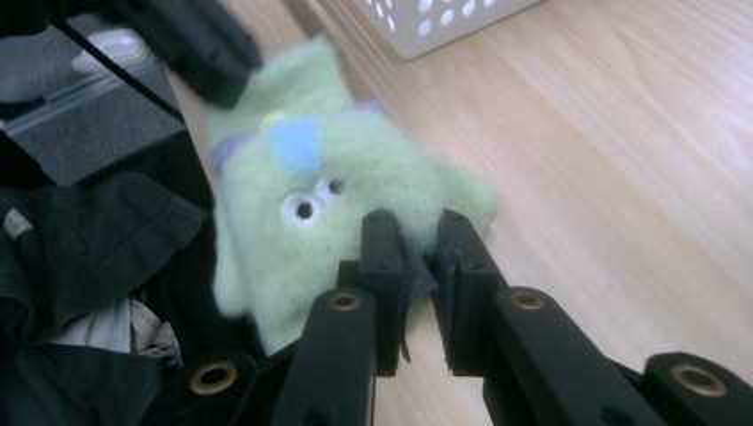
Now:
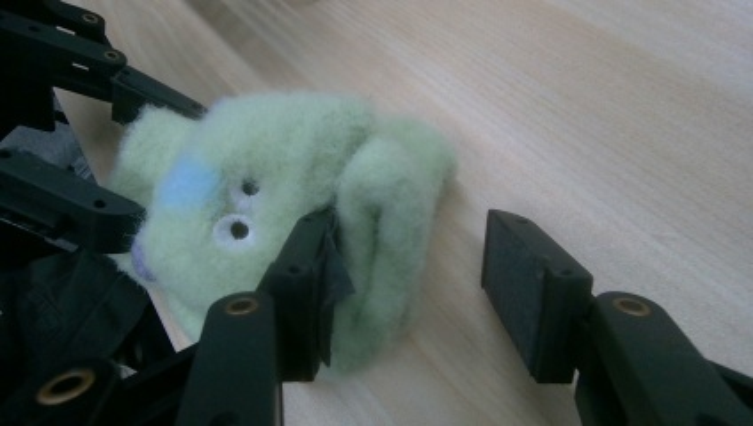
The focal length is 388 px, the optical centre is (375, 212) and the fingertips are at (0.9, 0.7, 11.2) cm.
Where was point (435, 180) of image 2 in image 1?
[484, 218]
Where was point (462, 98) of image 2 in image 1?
[505, 167]
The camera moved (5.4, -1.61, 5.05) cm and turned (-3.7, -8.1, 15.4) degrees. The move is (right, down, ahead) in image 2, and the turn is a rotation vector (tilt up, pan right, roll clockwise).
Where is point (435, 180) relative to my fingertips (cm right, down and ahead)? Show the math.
Match in image 1: (484, 218)
Lens distortion: small
Without the rotation = (484, 218) rotated by (3.7, 8.1, -15.4) degrees = (540, 154)
Parallax in x = 540 - 435 = 105 px
Pixels from centre = 540 - 375 = 165 px
Depth = (focal length * move right - pixels from centre * move ahead) / parallax = (388 * 5.4 - 165 * 5.05) / 105 = (2095.2 - 833.25) / 105 = 1261.95 / 105 = 12.0 cm
Right of the camera = (x - centre x) * depth / focal length = (435 - 375) * 12.0 / 388 = 1.9 cm
Down from the camera = (y - centre y) * depth / focal length = (180 - 212) * 12.0 / 388 = -1.0 cm
From the fingertips = (right, down, depth) - fingertips = (1.9, -1.0, 12.0) - (0.9, 0.7, 11.2) = (1.0, -1.7, 0.8) cm
Between the fingers? maybe
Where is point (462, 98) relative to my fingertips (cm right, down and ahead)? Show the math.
Match in image 1: (505, 167)
Lens distortion: small
Without the rotation = (505, 167) rotated by (3.7, 8.1, -15.4) degrees = (549, 95)
Parallax in x = 549 - 462 = 87 px
Pixels from centre = 549 - 375 = 174 px
Depth = (focal length * move right - pixels from centre * move ahead) / parallax = (388 * 5.4 - 174 * 5.05) / 87 = (2095.2 - 878.7) / 87 = 1216.5 / 87 = 14.0 cm
Right of the camera = (x - centre x) * depth / focal length = (462 - 375) * 14.0 / 388 = 3.1 cm
Down from the camera = (y - centre y) * depth / focal length = (98 - 212) * 14.0 / 388 = -4.1 cm
From the fingertips = (right, down, depth) - fingertips = (3.1, -4.1, 14.0) - (0.9, 0.7, 11.2) = (2.2, -4.8, 2.8) cm
Between the fingers? no
